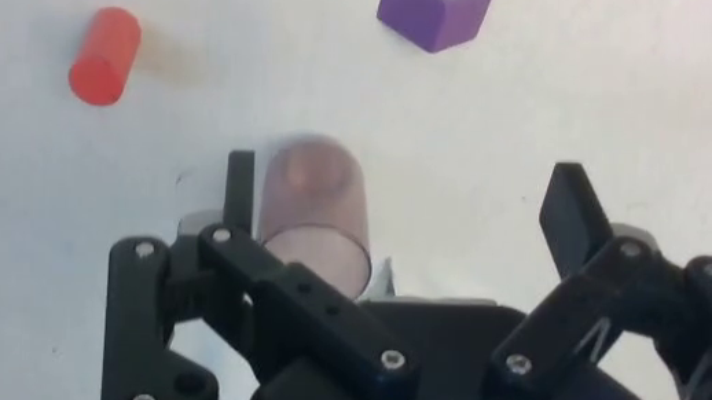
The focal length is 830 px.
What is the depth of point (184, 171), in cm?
55.0
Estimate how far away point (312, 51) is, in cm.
48.6
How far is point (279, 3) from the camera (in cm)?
46.8
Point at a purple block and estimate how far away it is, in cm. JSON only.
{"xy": [439, 13], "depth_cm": 43.6}
